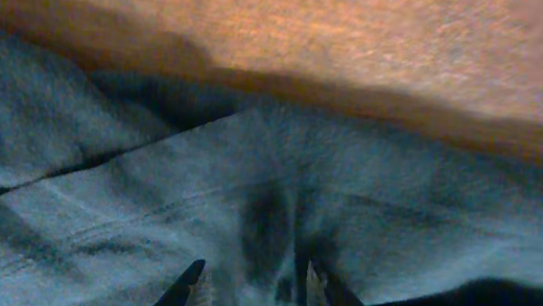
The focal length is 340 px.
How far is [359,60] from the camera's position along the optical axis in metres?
0.123

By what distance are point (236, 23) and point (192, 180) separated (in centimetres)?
5.6

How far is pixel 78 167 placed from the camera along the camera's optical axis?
0.368ft

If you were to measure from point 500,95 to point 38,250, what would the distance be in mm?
180

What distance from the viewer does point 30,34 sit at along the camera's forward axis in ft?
0.375

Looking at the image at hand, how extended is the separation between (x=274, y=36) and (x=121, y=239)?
0.299 ft

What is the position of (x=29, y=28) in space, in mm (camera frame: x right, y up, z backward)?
(-83, 43, -114)

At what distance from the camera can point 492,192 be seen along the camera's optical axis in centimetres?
11.9

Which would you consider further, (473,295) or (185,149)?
(473,295)

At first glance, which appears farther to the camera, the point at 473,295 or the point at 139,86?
the point at 473,295

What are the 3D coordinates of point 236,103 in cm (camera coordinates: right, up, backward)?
(-1.2, 1.7, -11.5)

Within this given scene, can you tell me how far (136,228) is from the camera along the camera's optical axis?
0.119 m

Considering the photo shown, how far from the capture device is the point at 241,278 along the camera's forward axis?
129mm

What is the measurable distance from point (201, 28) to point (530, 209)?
130 millimetres

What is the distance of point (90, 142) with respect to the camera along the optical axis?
0.111m

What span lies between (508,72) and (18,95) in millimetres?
169

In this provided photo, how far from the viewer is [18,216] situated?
11.5 centimetres

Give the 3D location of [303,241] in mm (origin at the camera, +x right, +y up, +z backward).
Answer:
(12, -33, -125)

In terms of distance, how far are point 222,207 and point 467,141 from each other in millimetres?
99

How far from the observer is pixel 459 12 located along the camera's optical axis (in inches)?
4.70
